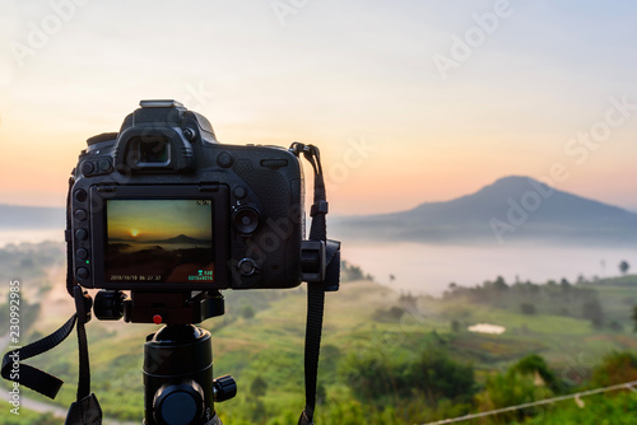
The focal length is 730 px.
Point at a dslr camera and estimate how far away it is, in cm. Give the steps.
Pixel: (185, 210)
Edge pixels: (70, 197), (322, 248)
Size in pixels = √((322 - 70)² + (248 - 197)²) = 257 px
True size ≈ 15.8 cm
Distance = focal length × true size / size in pixels = 730 × 15.8 / 257 = 44.9 cm
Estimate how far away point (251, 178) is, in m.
0.452
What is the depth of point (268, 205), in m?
0.452
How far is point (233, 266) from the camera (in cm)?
44.8
